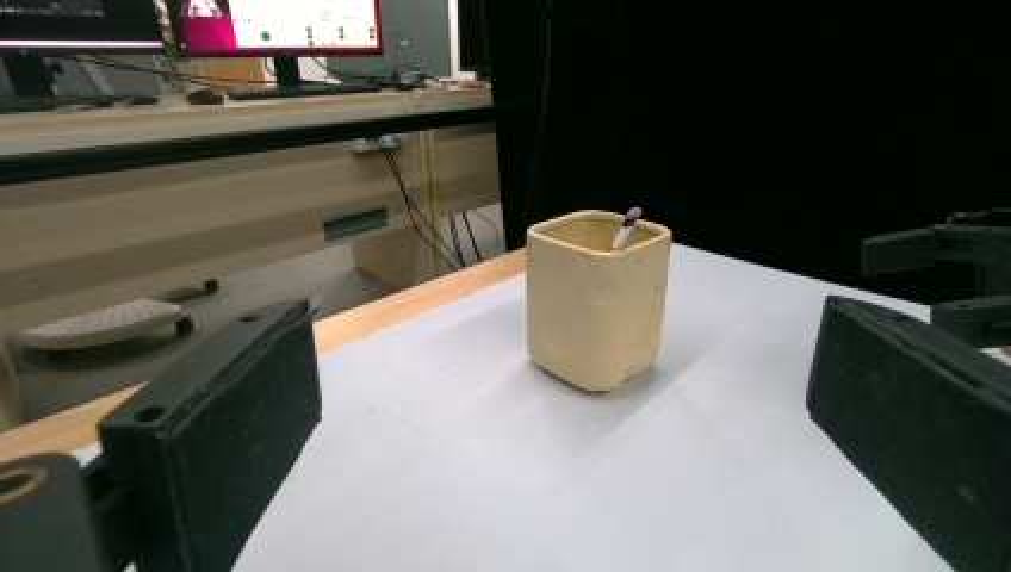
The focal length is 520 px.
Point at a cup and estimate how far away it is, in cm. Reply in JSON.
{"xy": [594, 299], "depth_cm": 33.0}
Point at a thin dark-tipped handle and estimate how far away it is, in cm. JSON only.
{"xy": [625, 225], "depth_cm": 31.0}
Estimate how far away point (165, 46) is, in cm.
145.3
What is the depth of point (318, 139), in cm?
109.7
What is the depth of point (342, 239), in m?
1.581
